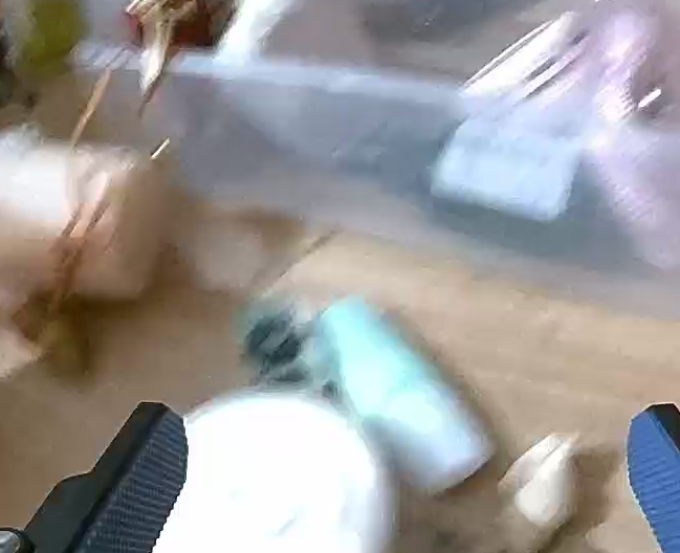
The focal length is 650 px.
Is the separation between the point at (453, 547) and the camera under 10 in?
yes
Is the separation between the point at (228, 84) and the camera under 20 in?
yes
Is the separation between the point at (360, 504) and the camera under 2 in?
no
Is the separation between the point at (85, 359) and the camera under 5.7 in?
no
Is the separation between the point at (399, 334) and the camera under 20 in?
yes
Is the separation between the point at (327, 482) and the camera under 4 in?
no
